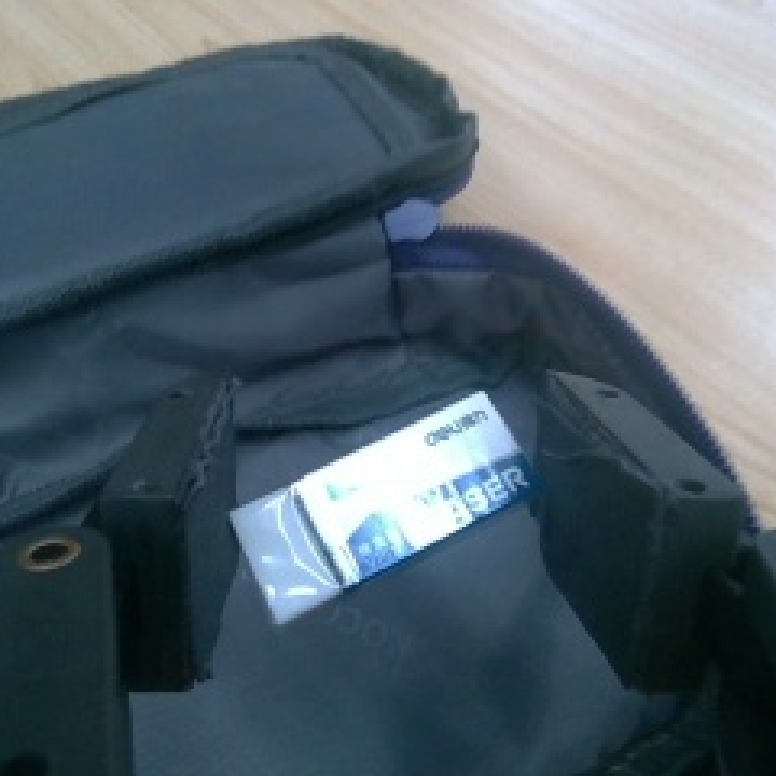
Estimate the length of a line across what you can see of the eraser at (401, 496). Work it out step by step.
Real span ≈ 3.9 cm
Edge pixels: (252, 569), (514, 442)
Span in pixels = sqrt((514 - 252)^2 + (569 - 442)^2) = 291 px
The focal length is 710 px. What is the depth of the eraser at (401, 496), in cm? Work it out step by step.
Depth = focal length * real span / span in pixels = 710 * 3.9 / 291 = 9.5 cm
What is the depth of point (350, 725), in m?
0.131
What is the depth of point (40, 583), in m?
0.063
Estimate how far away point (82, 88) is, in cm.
20.7
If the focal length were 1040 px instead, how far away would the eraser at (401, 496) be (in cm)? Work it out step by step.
Depth = focal length * real span / span in pixels = 1040 * 3.9 / 291 = 13.9 cm
